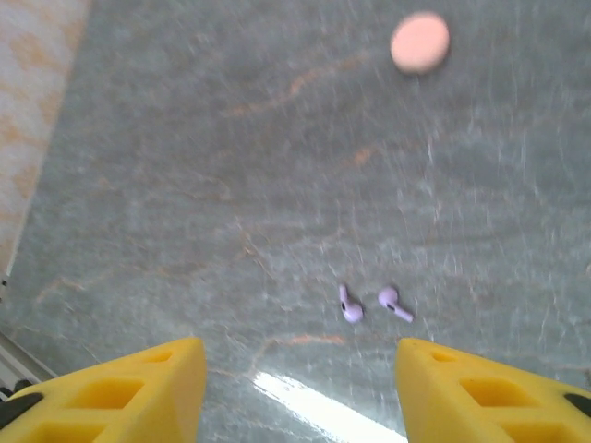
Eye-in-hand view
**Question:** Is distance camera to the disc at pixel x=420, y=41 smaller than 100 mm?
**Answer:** no

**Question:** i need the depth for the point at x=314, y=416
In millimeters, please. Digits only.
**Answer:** 318

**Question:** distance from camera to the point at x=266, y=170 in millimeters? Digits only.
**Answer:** 385

